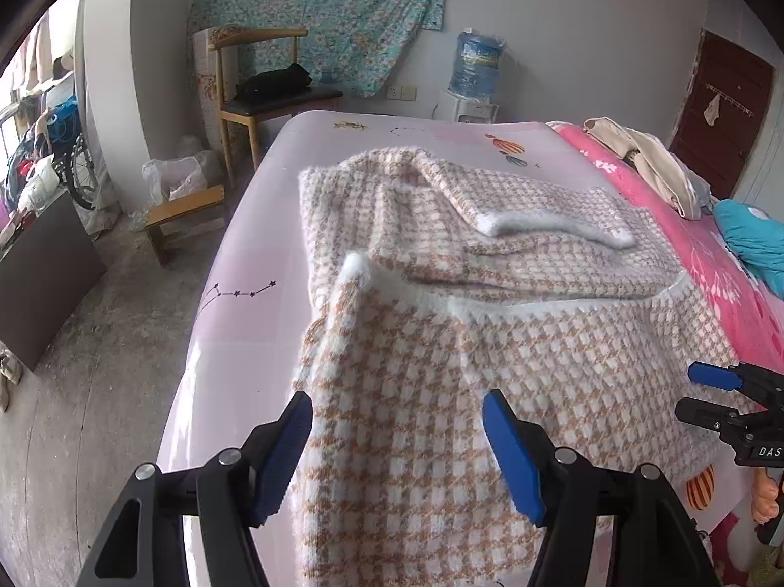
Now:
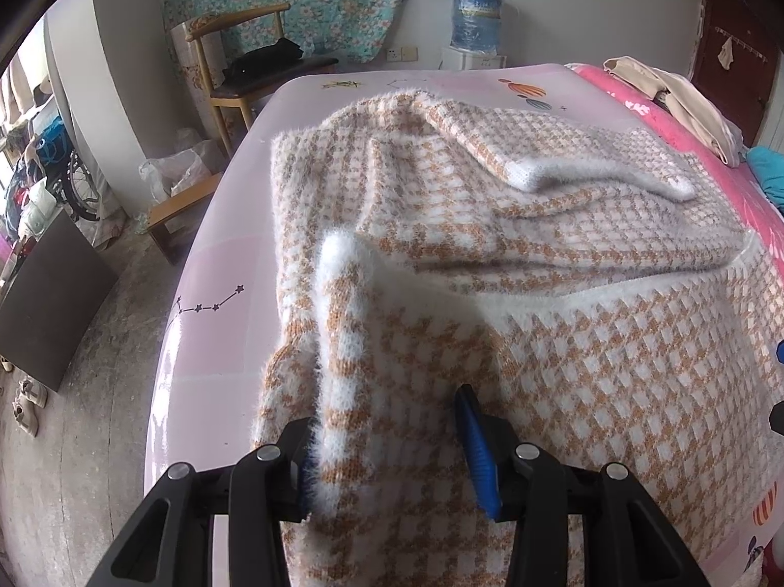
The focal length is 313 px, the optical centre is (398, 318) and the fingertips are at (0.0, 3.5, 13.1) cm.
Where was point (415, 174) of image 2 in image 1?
[411, 216]
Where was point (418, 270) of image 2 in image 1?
[409, 281]
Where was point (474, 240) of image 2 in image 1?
[448, 265]
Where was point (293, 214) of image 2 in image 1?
[322, 234]
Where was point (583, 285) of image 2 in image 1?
[523, 301]
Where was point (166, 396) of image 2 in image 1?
[204, 355]
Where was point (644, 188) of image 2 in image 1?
[583, 237]
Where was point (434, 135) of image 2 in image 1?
[426, 187]
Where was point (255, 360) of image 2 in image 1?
[289, 331]
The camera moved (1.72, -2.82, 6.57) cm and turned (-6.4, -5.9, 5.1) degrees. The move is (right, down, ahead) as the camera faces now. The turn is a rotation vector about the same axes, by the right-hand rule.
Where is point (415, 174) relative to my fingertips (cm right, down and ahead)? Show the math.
Match in image 1: (411, 216)
Lens distortion: too large to triangulate
Depth ~ 17.8 cm
Right of the camera ~ 1.1 cm
Down from the camera ~ -8.9 cm
From the fingertips = (right, down, depth) - fingertips = (1.1, -8.9, 17.8) - (0.0, 3.5, 13.1) = (1.1, -12.4, 4.7) cm
Between the fingers? no
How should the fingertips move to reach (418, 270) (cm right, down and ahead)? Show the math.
Match in image 1: (409, 281)
Lens distortion: small
With the camera's turn undone = (409, 281) rotated by (6.4, 5.9, -5.1) degrees = (437, 242)
Shift in y = 242 - 270 = -28 px
Pixels from centre = 242 - 318 = -76 px
Depth = (focal length * move down - pixels from centre * move ahead) / shift = (313 * (-2.82) - (-76) * 6.57) / (-28) = (-882.66 - (-499.32)) / (-28) = -383.34 / (-28) = 13.7 cm
Right of the camera = (x - centre x) * depth / focal length = (418 - 398) * 13.7 / 313 = 0.9 cm
Down from the camera = (y - centre y) * depth / focal length = (270 - 318) * 13.7 / 313 = -2.1 cm
From the fingertips = (right, down, depth) - fingertips = (0.9, -2.1, 13.7) - (0.0, 3.5, 13.1) = (0.9, -5.6, 0.6) cm
Between the fingers? no
